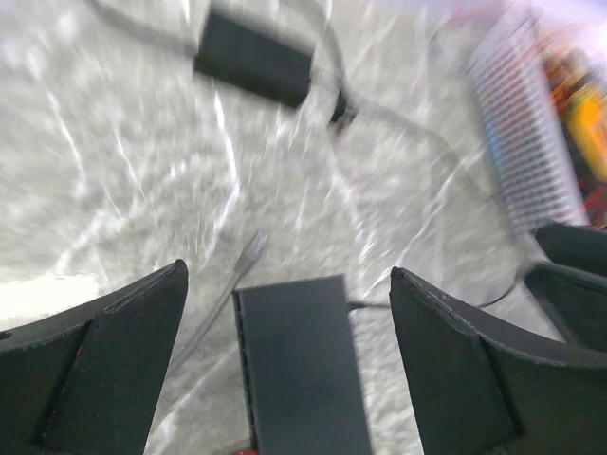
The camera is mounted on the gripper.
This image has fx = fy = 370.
Estimate the camera's range to point 504,223.
Options: 23.6 centimetres | 50.3 centimetres
50.3 centimetres
camera to point 330,220 distance pls
Options: 37.6 centimetres | 131.5 centimetres | 70.3 centimetres | 20.1 centimetres
37.6 centimetres
How much distance separates the camera from point 311,146?
Options: 38.4 centimetres | 105.6 centimetres | 23.2 centimetres | 63.7 centimetres
38.4 centimetres
Estimate the true distance between point 264,84 and point 311,146.
Options: 15.8 centimetres | 7.9 centimetres | 11.1 centimetres
7.9 centimetres
